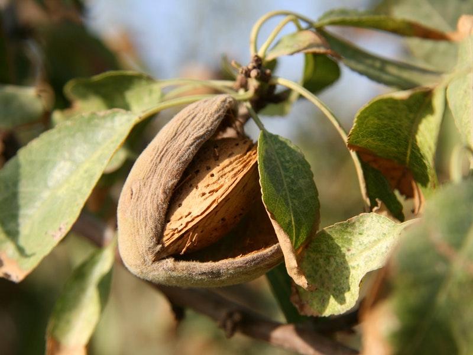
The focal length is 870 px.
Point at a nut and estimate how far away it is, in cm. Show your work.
Position in the image: (195, 205)
Opposite edges: (194, 284), (199, 102)
Size in pixels = √((199 - 194)² + (284 - 102)²) = 182 px
True size ≈ 3.7 cm
Distance = focal length · true size / size in pixels = 870 · 3.7 / 182 = 17.7 cm
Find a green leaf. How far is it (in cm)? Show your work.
Position in the image: (287, 194)
Opposite edges: (274, 134), (303, 283)
Size in pixels = √((303 - 274)² + (283 - 134)²) = 152 px
True size ≈ 3.0 cm
Distance = focal length · true size / size in pixels = 870 · 3.0 / 152 = 17.2 cm
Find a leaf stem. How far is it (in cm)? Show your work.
Position in the image: (334, 123)
Opposite edges: (276, 76), (369, 204)
Size in pixels = √((369 - 276)² + (204 - 76)²) = 158 px
True size ≈ 3.5 cm
Distance = focal length · true size / size in pixels = 870 · 3.5 / 158 = 19.3 cm
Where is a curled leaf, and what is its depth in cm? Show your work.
Position in the image: (401, 138)
Opposite edges: (399, 92), (417, 209)
Size in pixels = √((417 - 399)² + (209 - 92)²) = 118 px
True size ≈ 2.5 cm
Distance = focal length · true size / size in pixels = 870 · 2.5 / 118 = 18.4 cm
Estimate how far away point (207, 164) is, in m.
0.182
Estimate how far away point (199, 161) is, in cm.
18.3
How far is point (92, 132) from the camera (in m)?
0.201
